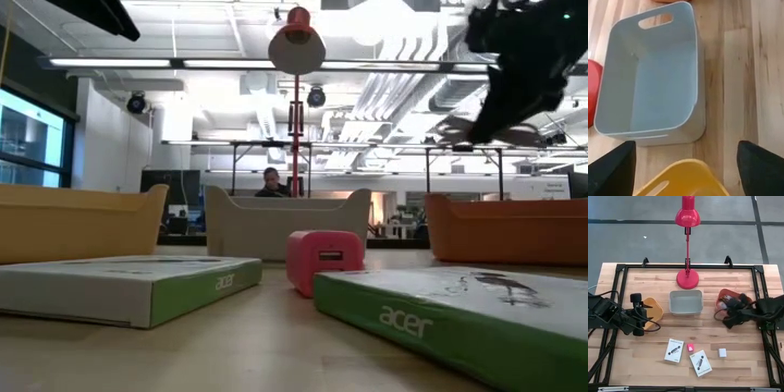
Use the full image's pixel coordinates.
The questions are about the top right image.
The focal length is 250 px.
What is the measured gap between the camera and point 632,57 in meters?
0.439

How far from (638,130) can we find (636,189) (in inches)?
3.54

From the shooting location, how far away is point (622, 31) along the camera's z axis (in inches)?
15.95

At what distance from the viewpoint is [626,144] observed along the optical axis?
0.321 ft

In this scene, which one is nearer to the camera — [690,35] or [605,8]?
[690,35]

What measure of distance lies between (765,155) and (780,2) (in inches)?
15.21

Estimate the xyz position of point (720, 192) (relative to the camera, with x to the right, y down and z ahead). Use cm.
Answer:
(3.9, 11.1, 28.7)

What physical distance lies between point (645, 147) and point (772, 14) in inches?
11.33

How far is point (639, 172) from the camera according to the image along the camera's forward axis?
358mm

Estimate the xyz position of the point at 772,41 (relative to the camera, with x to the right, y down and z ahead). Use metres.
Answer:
(0.129, -0.084, 0.384)

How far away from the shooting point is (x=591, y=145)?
1.344 ft

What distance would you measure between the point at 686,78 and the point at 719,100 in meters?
0.070

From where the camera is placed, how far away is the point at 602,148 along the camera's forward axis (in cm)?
40.0

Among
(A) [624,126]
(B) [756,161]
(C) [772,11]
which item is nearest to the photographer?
(B) [756,161]

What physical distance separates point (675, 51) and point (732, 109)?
149 millimetres

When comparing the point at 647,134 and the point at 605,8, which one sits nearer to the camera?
the point at 647,134

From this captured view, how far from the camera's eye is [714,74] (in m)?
0.391

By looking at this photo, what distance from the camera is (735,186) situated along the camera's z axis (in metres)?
0.307

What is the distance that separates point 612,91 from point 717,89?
159mm

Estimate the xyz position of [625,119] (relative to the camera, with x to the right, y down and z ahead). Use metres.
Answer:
(-0.096, 0.035, 0.388)

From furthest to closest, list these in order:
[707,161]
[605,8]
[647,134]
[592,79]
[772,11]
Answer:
[605,8]
[592,79]
[772,11]
[707,161]
[647,134]

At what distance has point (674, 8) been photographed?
1.229 feet

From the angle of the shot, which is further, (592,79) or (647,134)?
(592,79)
